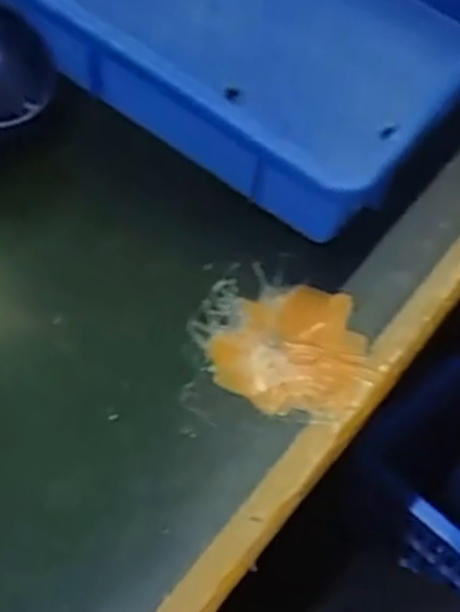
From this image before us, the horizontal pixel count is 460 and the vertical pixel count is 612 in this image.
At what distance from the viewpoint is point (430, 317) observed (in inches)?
16.72

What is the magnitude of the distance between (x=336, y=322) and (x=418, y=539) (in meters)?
0.422

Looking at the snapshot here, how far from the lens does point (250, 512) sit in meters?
0.355

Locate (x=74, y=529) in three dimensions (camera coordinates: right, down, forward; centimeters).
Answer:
(-7.8, 11.2, 35.2)

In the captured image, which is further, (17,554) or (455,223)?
(455,223)

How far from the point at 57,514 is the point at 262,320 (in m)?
0.157

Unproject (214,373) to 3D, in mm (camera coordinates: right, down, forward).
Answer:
(-9, 38, 403)

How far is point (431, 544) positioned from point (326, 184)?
1.603ft

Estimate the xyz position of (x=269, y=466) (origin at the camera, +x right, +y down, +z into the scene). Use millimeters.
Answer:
(21, 84, 375)

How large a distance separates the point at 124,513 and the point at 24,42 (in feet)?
0.974

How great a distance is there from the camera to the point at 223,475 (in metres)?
0.370

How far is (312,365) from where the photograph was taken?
40.4 centimetres

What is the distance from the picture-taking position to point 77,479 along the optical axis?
367mm

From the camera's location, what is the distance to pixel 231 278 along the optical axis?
0.440 m

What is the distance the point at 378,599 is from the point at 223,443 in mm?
228

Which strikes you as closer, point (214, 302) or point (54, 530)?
point (54, 530)

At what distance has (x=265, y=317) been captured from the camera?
425 mm

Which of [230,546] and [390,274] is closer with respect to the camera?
[230,546]

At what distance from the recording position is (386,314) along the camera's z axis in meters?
0.436

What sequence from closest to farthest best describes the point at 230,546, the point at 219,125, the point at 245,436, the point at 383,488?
the point at 230,546
the point at 245,436
the point at 219,125
the point at 383,488

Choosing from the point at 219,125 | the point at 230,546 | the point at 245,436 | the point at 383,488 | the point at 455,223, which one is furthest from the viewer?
the point at 383,488

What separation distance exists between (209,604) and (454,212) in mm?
286

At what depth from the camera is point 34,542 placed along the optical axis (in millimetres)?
349
